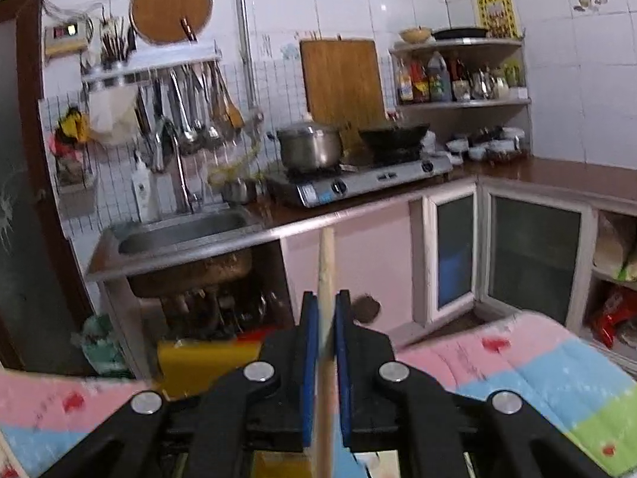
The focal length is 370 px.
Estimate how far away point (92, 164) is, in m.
1.29
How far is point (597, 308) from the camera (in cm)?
116.0
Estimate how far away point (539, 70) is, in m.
1.59
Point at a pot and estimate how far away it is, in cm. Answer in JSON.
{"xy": [310, 146], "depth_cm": 130.9}
